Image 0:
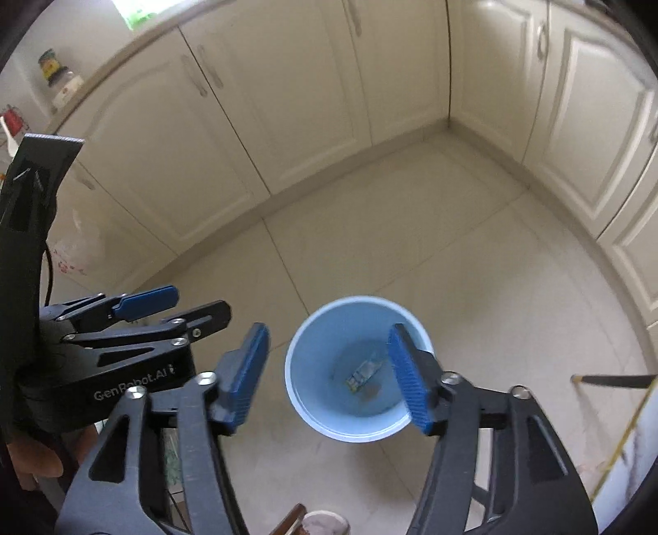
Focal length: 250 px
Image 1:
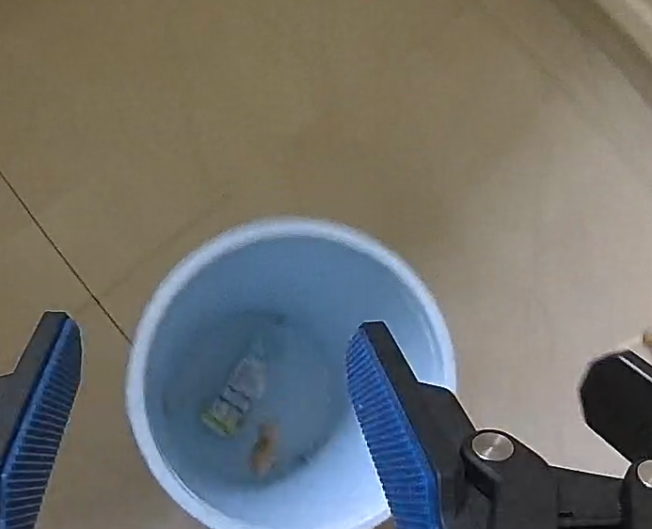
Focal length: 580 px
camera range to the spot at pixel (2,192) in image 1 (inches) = 20.4
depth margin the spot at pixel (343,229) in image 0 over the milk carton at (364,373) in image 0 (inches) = 12.1
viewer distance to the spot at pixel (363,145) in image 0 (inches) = 33.6
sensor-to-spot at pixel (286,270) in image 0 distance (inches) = 30.0
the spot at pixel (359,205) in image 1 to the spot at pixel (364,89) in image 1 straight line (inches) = 5.6
